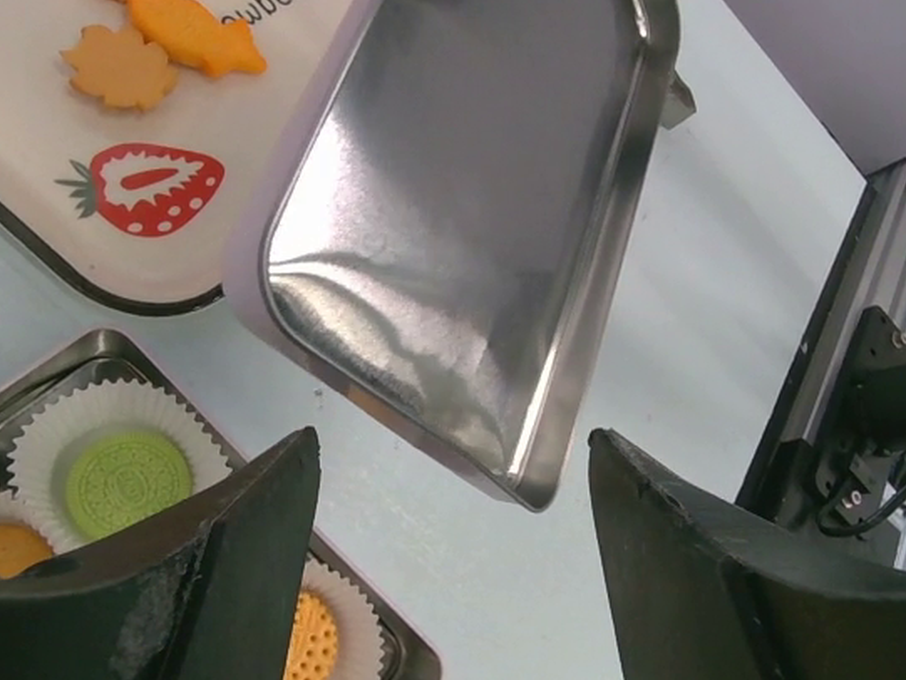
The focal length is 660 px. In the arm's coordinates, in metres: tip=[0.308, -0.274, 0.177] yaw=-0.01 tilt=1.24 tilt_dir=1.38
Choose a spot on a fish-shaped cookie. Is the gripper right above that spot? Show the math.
Fish-shaped cookie: pixel (173, 20)
Where the gripper would land: (286, 515)
Error right in the picture ≈ -0.076 m
Error up in the picture ≈ 0.220 m
Picture right, in the arm's axes = (cos(yaw), sin(yaw)) = (cos(-0.01), sin(-0.01)) = (1.000, -0.010)
Picture up, in the arm's axes = (-sin(yaw), cos(yaw)) = (0.010, 1.000)
Move = error right × picture right + error up × picture up = -0.076 × (1.000, -0.010) + 0.220 × (0.010, 1.000) = (-0.074, 0.221) m
New position = tip + move = (0.308, -0.274) + (-0.074, 0.221) = (0.234, -0.053) m
Length of the move = √((-0.074)² + 0.221²) = 0.233 m
Lined up (within 0.02 m)? 0.233 ≥ 0.02, so no
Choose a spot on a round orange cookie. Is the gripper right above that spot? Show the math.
Round orange cookie: pixel (314, 640)
Where the gripper would land: (286, 515)
Error right in the picture ≈ 0.014 m
Error up in the picture ≈ -0.052 m
Picture right, in the arm's axes = (cos(yaw), sin(yaw)) = (cos(-0.01), sin(-0.01)) = (1.000, -0.010)
Picture up, in the arm's axes = (-sin(yaw), cos(yaw)) = (0.010, 1.000)
Move = error right × picture right + error up × picture up = 0.014 × (1.000, -0.010) + (-0.052) × (0.010, 1.000) = (0.013, -0.052) m
New position = tip + move = (0.308, -0.274) + (0.013, -0.052) = (0.321, -0.326) m
Length of the move = √(0.013² + (-0.052)²) = 0.054 m
Lined up (within 0.02 m)? 0.054 ≥ 0.02, so no
